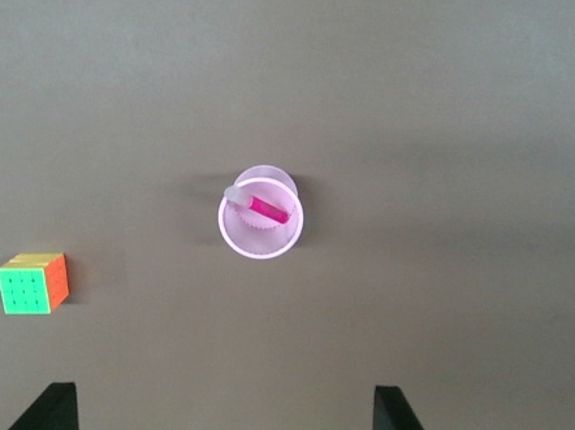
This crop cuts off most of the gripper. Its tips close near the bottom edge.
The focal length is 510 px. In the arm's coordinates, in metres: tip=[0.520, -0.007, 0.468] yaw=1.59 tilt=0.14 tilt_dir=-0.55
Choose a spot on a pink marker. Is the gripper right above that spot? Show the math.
Pink marker: pixel (234, 194)
Where the gripper would land: (276, 200)
Error right in the image ~ -0.042 m
Error up in the image ~ 0.019 m
Image right, in the arm's axes = (cos(yaw), sin(yaw)) = (cos(1.59), sin(1.59)) = (-0.019, 1.000)
Image up, in the arm's axes = (-sin(yaw), cos(yaw)) = (-1.000, -0.019)
Move = error right * image right + error up * image up = -0.042 * (-0.019, 1.000) + 0.019 * (-1.000, -0.019) = (-0.018, -0.042) m
Goal = tip + move = (0.520, -0.007) + (-0.018, -0.042) = (0.502, -0.049) m
Distance to move = sqrt((-0.018)**2 + (-0.042)**2) = 0.046 m
Lined up (within 0.02 m)? 0.046 >= 0.02, so no
